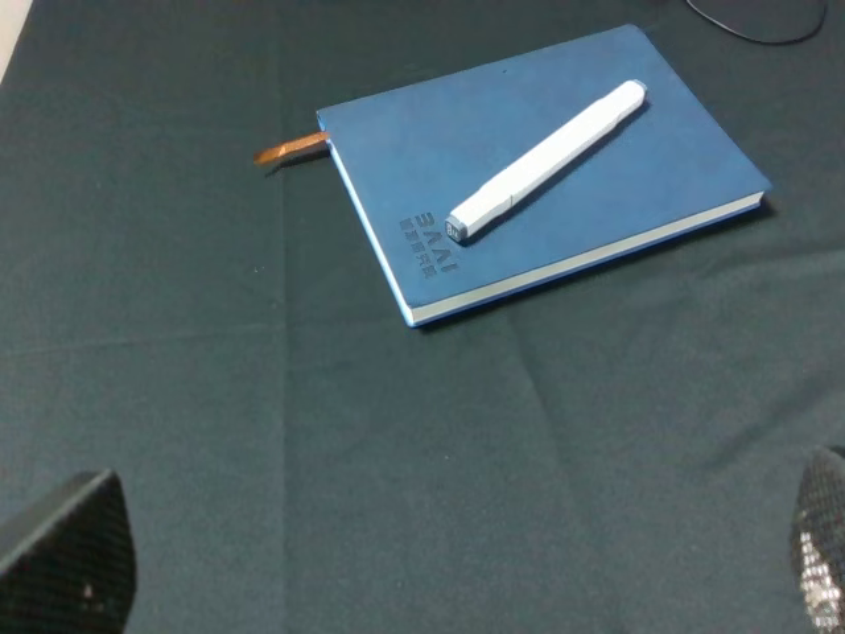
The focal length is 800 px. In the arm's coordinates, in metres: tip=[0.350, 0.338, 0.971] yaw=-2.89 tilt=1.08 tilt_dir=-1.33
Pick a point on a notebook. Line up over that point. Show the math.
Notebook: at (436, 147)
Going straight down, the gripper lands: below the picture
Offset right in the picture: about 0.005 m
Offset up in the picture: about 0.299 m
Picture right, in the arm's axes = (cos(yaw), sin(yaw)) = (cos(-2.89), sin(-2.89)) = (-0.969, -0.249)
Picture up, in the arm's axes = (-sin(yaw), cos(yaw)) = (0.249, -0.969)
Move = offset right * picture right + offset up * picture up = 0.005 * (-0.969, -0.249) + 0.299 * (0.249, -0.969) = (0.070, -0.291) m
Target = tip + move = (0.350, 0.338) + (0.070, -0.291) = (0.420, 0.047) m
Length of the move = sqrt(0.070^2 + (-0.291)^2) = 0.299 m
Lined up before moving (within 0.02 m)? 0.299 >= 0.02, so no
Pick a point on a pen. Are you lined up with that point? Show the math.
Pen: at (548, 161)
Going straight down, the gripper lands: below the picture
Offset right in the picture: about 0.064 m
Offset up in the picture: about 0.276 m
Picture right, in the arm's axes = (cos(yaw), sin(yaw)) = (cos(-2.89), sin(-2.89)) = (-0.969, -0.249)
Picture up, in the arm's axes = (-sin(yaw), cos(yaw)) = (0.249, -0.969)
Move = offset right * picture right + offset up * picture up = 0.064 * (-0.969, -0.249) + 0.276 * (0.249, -0.969) = (0.007, -0.283) m
Target = tip + move = (0.350, 0.338) + (0.007, -0.283) = (0.357, 0.055) m
Length of the move = sqrt(0.007^2 + (-0.283)^2) = 0.283 m
Lined up (within 0.02 m)? 0.283 >= 0.02, so no
